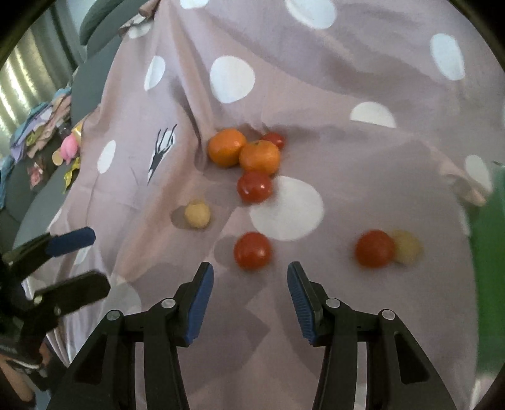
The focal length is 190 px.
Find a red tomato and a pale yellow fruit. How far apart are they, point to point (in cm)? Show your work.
Red tomato: at (253, 248), depth ≈ 13.3 cm
Pale yellow fruit: at (407, 245), depth ≈ 10.4 cm
Offset across the image ≈ 10.9 cm
Depth offset = 13.3 − 10.4 = 2.9 cm
Distance = √(offset across the image² + depth offset²) = √(10.9² + 2.9²) = 11.3 cm
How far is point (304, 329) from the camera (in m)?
0.072
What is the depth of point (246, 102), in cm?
20.9
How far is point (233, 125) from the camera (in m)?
0.218
